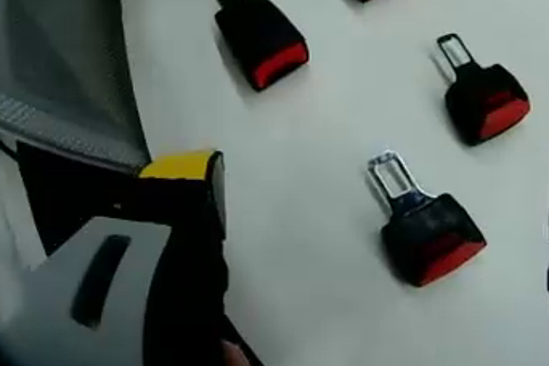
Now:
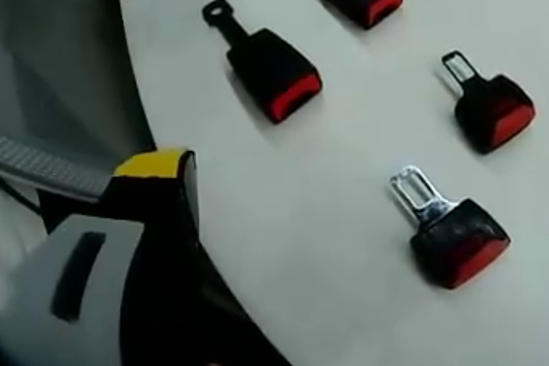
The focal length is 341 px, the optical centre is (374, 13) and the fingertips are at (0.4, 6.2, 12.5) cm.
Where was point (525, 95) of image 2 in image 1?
[521, 88]
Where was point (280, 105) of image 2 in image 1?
[263, 72]
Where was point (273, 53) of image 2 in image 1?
[263, 18]
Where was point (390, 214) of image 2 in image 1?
[365, 199]
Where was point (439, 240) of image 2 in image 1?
[412, 232]
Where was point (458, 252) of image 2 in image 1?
[430, 248]
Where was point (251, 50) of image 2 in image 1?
[240, 13]
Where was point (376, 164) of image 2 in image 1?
[356, 144]
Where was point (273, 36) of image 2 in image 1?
[265, 0]
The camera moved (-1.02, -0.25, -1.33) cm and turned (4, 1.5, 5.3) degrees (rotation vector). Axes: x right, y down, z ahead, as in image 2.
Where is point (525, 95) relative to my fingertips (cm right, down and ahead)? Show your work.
Same point in image 1: (521, 88)
Lens distortion: too large to triangulate
Depth by eye ~ 24.1 cm
Right of the camera ~ 11.8 cm
Down from the camera ~ 6.4 cm
Offset = (right, down, depth) - fingertips = (11.8, 6.4, 24.1) - (0.4, 6.2, 12.5) = (11.4, 0.2, 11.6) cm
If I closed now, would that point be between the fingertips? no
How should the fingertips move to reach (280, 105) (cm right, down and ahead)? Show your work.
Same point in image 1: (263, 72)
Lens distortion: small
Without the rotation = (263, 72) rotated by (-4, -1.5, -5.3) degrees = (258, 108)
Parallax in x = 258 - 280 = -22 px
Pixels from centre = 258 - 374 = -116 px
Depth = (focal length * move right - pixels from centre * move ahead) / parallax = (341 * (-1.02) - (-116) * (-1.33)) / (-22) = (-347.82 - 154.28) / (-22) = -502.1 / (-22) = 22.8 cm
Right of the camera ~ -6.6 cm
Down from the camera ~ 6.5 cm
Offset = (right, down, depth) - fingertips = (-6.6, 6.5, 22.8) - (0.4, 6.2, 12.5) = (-7.0, 0.3, 10.3) cm
If I closed now, would that point be between the fingertips? no
